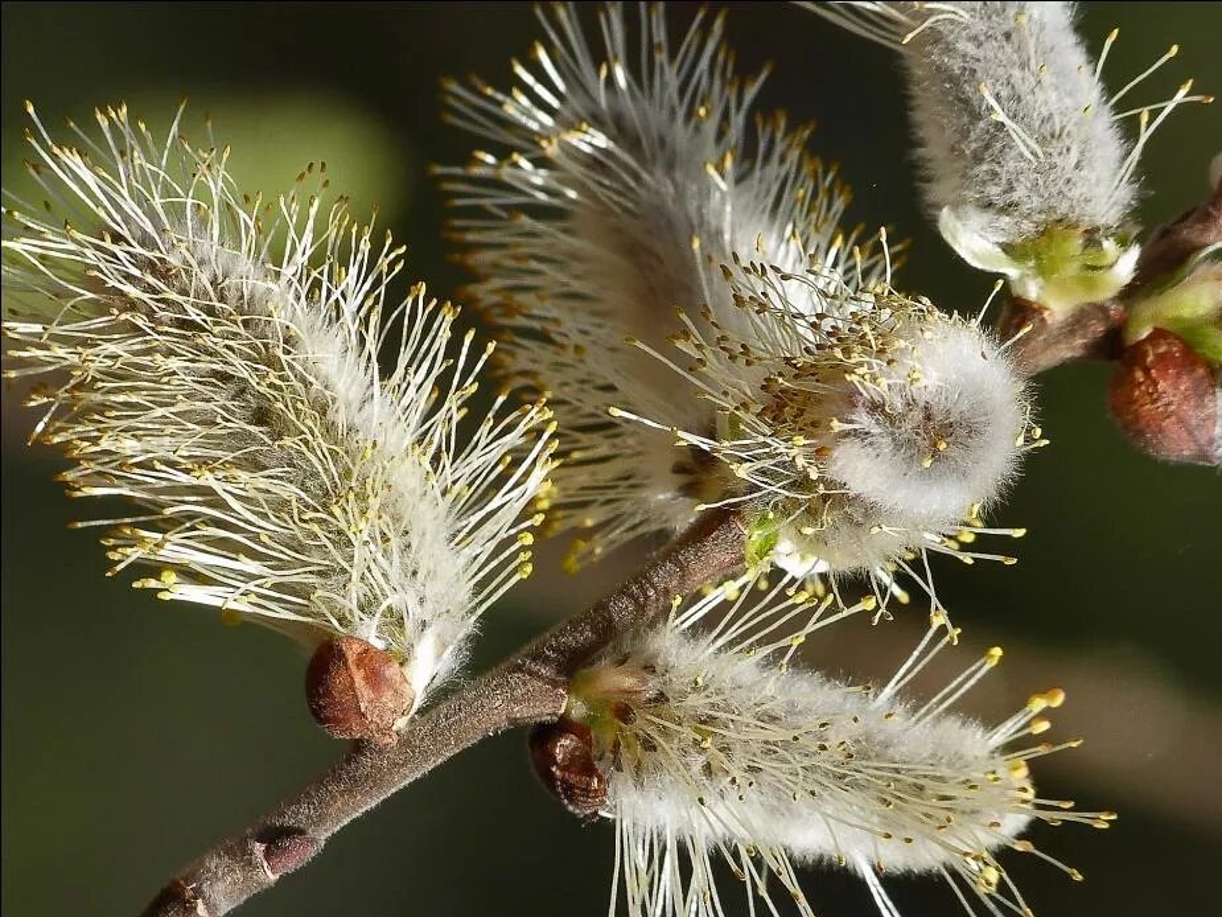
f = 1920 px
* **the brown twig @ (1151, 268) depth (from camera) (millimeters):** 113
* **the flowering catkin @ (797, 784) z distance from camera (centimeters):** 10.8
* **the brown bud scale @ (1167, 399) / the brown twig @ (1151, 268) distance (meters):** 0.009
